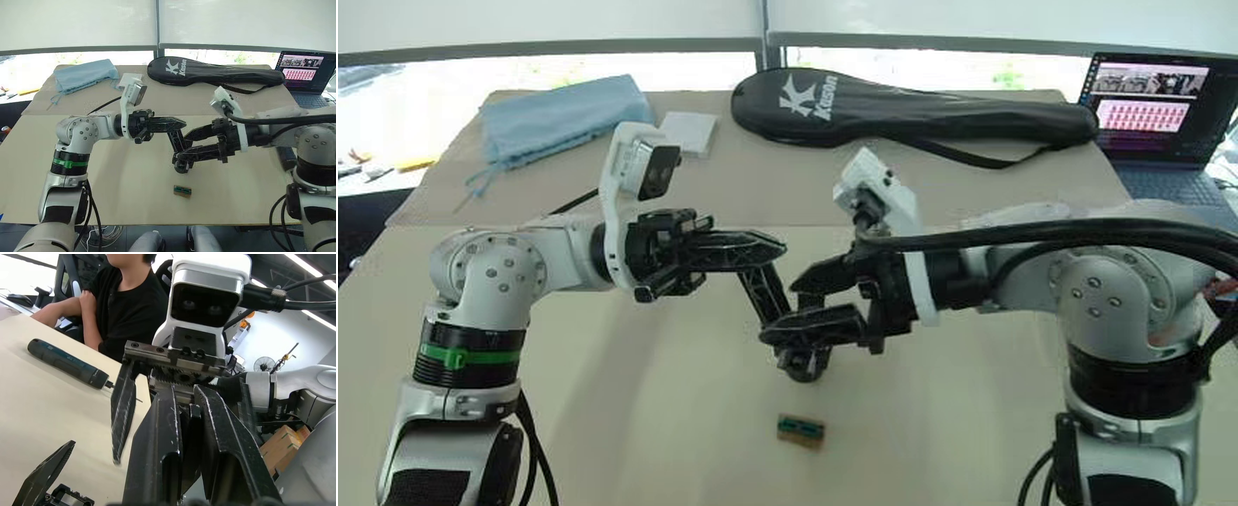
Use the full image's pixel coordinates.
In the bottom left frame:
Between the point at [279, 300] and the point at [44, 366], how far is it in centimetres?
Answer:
43.9
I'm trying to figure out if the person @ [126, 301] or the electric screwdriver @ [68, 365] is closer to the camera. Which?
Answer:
electric screwdriver
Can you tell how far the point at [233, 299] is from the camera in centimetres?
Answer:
12.1
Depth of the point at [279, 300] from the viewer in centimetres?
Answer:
13.0
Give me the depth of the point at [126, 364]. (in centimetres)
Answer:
15.4
